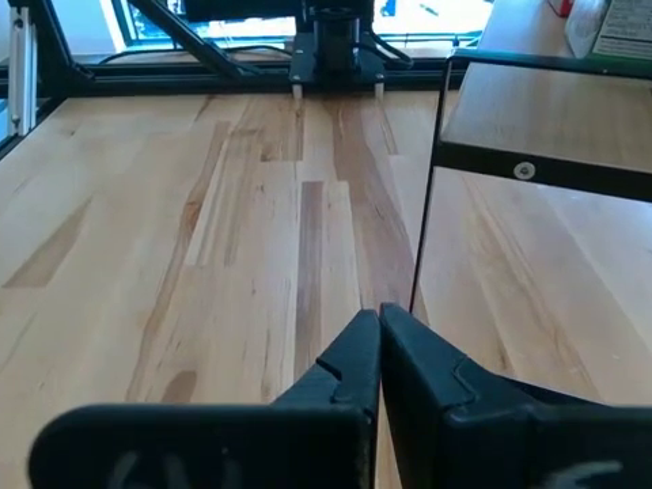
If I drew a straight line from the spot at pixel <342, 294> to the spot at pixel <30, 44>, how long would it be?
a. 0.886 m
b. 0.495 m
b.
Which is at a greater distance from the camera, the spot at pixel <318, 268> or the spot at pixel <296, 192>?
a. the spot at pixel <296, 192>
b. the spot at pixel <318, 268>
a.
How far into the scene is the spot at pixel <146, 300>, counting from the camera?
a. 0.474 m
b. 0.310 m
b.
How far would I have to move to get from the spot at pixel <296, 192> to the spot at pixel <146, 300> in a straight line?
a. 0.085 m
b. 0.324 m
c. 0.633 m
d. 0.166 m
d.
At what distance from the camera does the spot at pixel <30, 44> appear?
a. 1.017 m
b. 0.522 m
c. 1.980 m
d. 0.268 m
b.
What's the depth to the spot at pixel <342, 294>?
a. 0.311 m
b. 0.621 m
a.
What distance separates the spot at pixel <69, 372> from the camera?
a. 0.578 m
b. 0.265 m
b.
